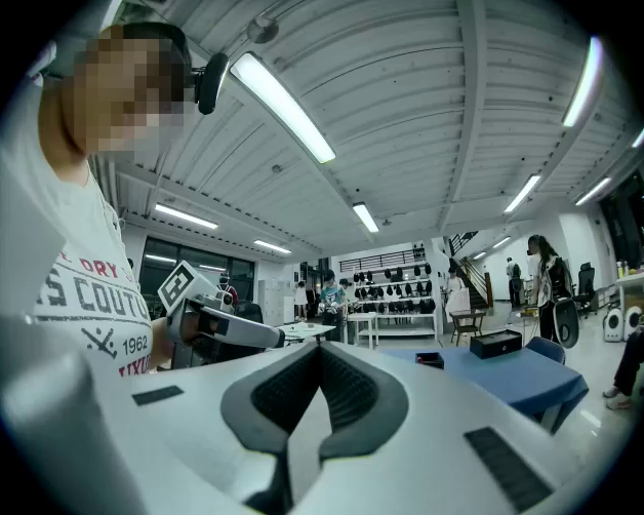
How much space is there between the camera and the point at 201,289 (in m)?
0.180

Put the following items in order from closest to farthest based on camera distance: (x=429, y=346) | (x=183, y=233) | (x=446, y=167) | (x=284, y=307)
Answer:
(x=446, y=167), (x=429, y=346), (x=183, y=233), (x=284, y=307)

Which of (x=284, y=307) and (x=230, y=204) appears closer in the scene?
(x=230, y=204)

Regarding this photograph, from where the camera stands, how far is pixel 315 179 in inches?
84.88

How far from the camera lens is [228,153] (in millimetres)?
1534

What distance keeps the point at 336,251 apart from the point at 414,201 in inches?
105.74

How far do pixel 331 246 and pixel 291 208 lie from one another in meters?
2.332

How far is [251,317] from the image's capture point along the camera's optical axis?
215.9cm

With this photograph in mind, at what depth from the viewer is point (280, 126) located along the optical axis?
121.9 centimetres

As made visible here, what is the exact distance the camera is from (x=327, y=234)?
4030 millimetres

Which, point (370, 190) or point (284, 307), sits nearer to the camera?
point (370, 190)

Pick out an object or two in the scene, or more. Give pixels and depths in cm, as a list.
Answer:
- holder (430, 358): 41.6 cm

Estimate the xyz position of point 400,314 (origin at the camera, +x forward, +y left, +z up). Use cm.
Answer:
(333.5, -188.1, -135.4)

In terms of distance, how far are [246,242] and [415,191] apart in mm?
4245

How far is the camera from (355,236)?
424.6 centimetres

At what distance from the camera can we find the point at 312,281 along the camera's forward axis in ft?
16.339

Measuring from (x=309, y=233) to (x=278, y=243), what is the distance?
90.2 cm

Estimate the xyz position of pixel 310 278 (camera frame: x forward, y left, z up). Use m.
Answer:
(4.979, 0.385, -0.686)
